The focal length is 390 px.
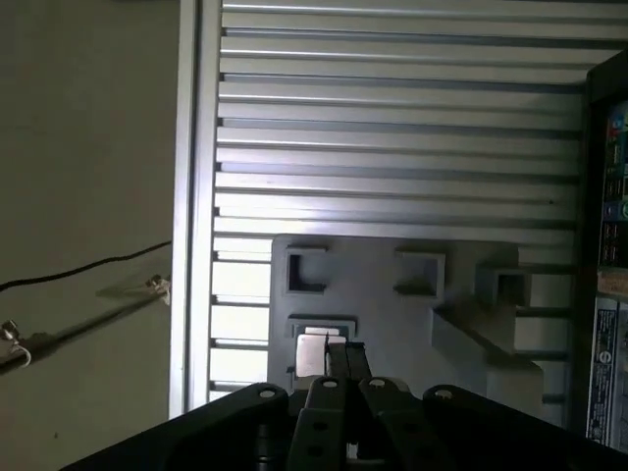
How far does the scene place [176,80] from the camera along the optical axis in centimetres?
117.6

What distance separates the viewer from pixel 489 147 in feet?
1.116

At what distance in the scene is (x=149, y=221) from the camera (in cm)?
117.8

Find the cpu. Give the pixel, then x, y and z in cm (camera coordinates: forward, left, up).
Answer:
[311, 352], at (32.6, 0.3, -9.5)

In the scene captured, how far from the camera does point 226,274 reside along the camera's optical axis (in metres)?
0.348

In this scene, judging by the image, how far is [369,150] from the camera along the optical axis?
343 millimetres

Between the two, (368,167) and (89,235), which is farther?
(89,235)

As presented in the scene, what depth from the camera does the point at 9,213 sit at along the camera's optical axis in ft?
3.854

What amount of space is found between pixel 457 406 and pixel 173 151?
122.3 centimetres

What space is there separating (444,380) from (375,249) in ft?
0.433

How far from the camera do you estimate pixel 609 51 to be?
1.100 ft

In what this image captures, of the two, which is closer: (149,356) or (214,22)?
(214,22)

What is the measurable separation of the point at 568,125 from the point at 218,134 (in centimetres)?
30.9

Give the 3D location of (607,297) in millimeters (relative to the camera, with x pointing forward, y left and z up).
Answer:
(316, -241, -47)

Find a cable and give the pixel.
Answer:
(87, 267)

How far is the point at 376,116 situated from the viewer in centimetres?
34.1

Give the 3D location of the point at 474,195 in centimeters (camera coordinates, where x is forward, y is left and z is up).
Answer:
(34.2, -14.1, 3.9)

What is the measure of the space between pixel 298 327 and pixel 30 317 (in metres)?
1.236
